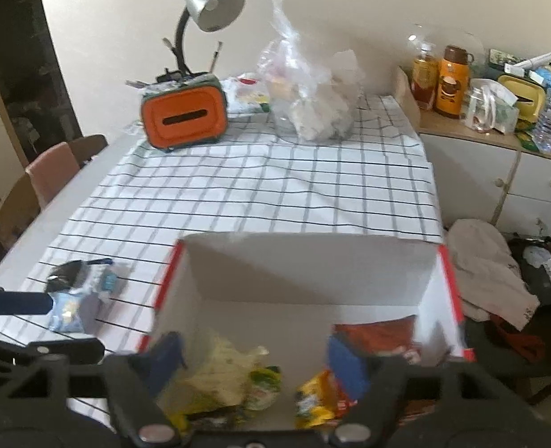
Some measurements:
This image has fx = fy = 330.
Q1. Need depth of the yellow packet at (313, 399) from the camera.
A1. 26.4 centimetres

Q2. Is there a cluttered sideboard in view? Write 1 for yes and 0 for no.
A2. 1

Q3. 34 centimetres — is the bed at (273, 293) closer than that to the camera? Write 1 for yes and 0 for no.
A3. I don't see a bed.

